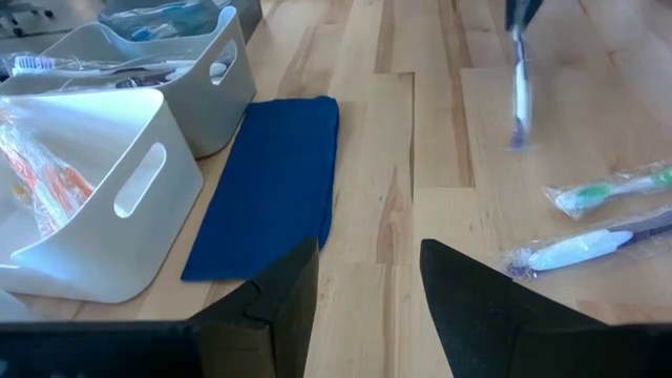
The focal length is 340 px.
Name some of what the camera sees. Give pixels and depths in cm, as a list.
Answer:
- bins [96,211]: 18.3 cm

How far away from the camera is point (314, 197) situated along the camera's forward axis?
25.6 cm

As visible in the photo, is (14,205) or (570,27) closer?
(14,205)

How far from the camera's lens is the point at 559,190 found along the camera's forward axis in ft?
0.740

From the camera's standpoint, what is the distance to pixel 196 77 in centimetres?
26.4

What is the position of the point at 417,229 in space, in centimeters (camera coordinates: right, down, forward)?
(5.2, 2.5, 22.7)

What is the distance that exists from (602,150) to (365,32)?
29.0 centimetres

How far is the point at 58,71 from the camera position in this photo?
310 millimetres

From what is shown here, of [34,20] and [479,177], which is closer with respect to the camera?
[479,177]

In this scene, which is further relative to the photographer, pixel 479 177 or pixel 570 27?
pixel 570 27

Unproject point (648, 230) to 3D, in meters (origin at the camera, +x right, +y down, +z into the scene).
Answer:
(0.178, 0.022, 0.194)

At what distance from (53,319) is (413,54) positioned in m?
0.390

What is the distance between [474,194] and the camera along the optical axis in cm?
23.7

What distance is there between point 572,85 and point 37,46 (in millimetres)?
4072

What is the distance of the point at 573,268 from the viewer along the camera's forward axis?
0.192 meters

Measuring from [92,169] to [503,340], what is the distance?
35.5 centimetres

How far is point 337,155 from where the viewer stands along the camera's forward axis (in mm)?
285

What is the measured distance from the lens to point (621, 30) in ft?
1.087
